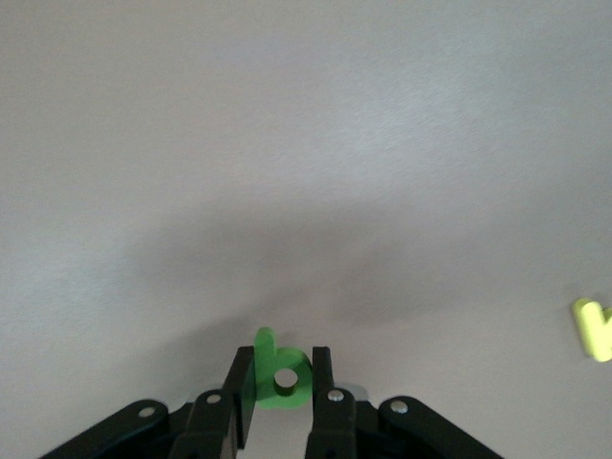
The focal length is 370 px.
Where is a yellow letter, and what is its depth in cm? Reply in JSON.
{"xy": [595, 330], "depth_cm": 19.4}
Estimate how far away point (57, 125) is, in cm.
20.5
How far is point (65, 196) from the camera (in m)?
0.210
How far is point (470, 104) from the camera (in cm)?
19.2
